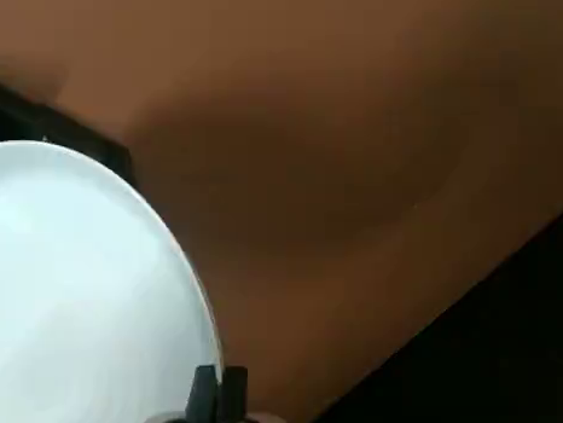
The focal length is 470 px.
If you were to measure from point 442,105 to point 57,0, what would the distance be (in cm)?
28.5

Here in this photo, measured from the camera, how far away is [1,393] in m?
0.18

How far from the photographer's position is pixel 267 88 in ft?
1.07

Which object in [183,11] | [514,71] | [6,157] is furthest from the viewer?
[514,71]

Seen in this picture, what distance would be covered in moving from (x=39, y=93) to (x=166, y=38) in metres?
0.09

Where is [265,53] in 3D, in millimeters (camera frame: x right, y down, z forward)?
(-11, -104, 310)

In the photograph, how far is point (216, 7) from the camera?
0.931 feet

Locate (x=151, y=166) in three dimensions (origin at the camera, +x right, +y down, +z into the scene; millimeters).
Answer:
(-93, -32, 331)

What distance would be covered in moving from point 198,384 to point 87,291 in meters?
0.07

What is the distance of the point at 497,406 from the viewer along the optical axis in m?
0.46

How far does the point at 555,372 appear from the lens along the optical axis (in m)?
0.45

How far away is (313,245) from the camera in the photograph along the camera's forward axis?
429 millimetres

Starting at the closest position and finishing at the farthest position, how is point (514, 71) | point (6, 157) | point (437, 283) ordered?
point (6, 157) < point (514, 71) < point (437, 283)

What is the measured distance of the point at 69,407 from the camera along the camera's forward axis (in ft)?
0.58

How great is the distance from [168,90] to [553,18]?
29.3 centimetres

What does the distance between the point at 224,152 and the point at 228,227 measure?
0.07 meters

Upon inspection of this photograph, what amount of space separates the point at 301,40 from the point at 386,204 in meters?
0.18

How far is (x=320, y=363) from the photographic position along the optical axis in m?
0.54

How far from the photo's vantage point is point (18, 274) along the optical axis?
0.18m

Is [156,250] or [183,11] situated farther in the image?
[183,11]

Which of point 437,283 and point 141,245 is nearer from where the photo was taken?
point 141,245

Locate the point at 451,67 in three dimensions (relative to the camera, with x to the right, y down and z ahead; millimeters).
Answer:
(127, -109, 364)
